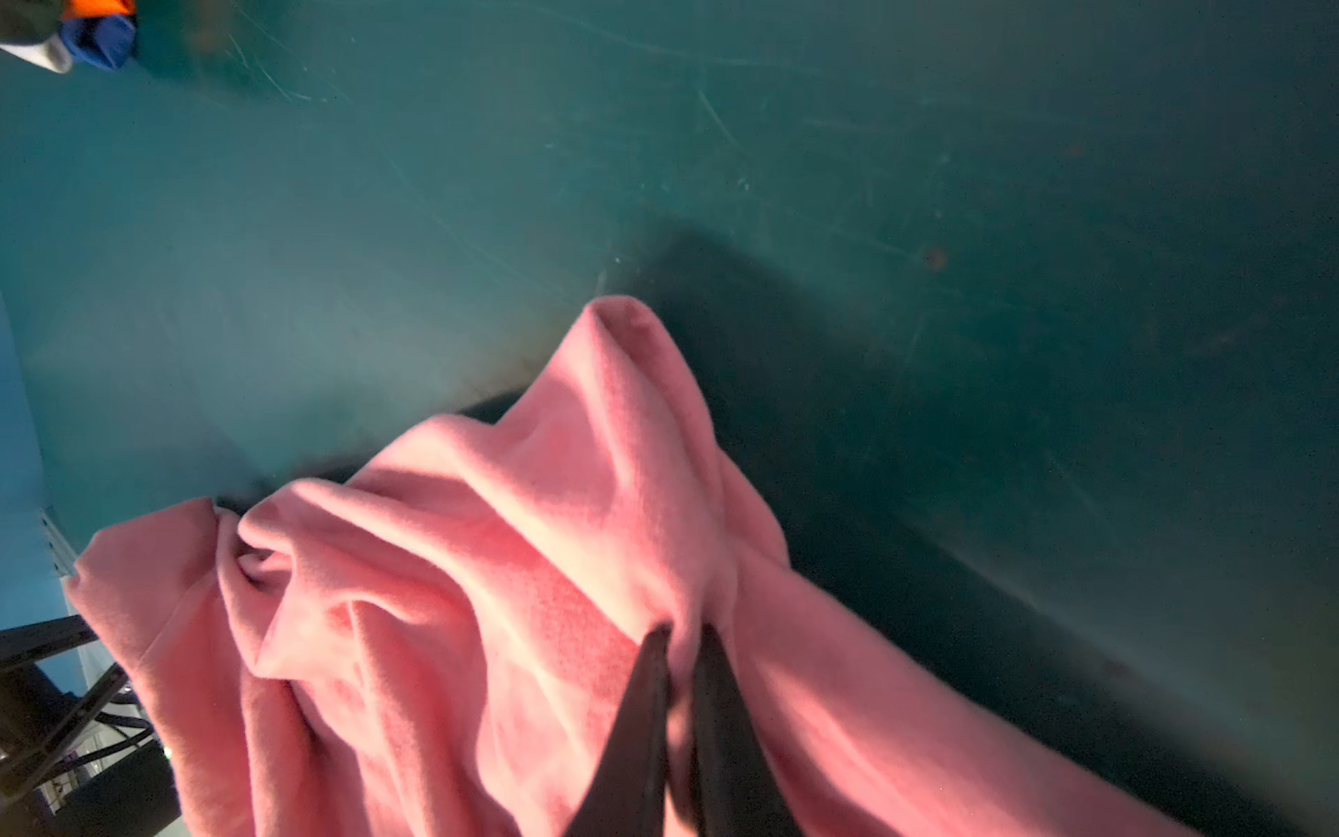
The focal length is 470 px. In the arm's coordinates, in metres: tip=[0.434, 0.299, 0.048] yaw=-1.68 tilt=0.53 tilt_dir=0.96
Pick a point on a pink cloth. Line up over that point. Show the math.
Pink cloth: pixel (374, 646)
Spot straight below the gripper: (723, 574)
Gap right in the picture ≈ -0.108 m
Gap up in the picture ≈ -0.038 m
Picture right, in the arm's axes = (cos(yaw), sin(yaw)) = (cos(-1.68), sin(-1.68)) = (-0.109, -0.994)
Picture up, in the arm's axes = (-sin(yaw), cos(yaw)) = (0.994, -0.109)
Move = gap right × picture right + gap up × picture up = -0.108 × (-0.109, -0.994) + (-0.038) × (0.994, -0.109) = (-0.026, 0.111) m
New position = tip + move = (0.434, 0.299) + (-0.026, 0.111) = (0.408, 0.410) m
Length of the move = √((-0.026)² + 0.111²) = 0.114 m
Already lined up (within 0.02 m)? 0.114 ≥ 0.02, so no
